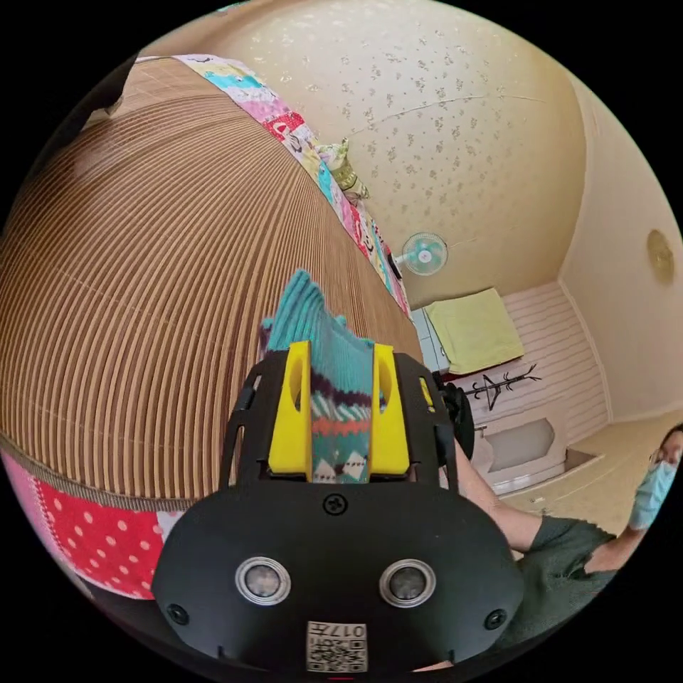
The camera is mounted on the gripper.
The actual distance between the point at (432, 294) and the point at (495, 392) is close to 1.5 meters.
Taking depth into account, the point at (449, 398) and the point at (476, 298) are 1.9 meters apart.
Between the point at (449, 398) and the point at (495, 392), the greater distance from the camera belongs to the point at (495, 392).
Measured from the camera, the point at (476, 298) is 2.3 meters away.
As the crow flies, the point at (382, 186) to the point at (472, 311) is 1.9 meters.
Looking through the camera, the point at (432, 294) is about 2.4 meters away.
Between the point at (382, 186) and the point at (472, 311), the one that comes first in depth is the point at (382, 186).
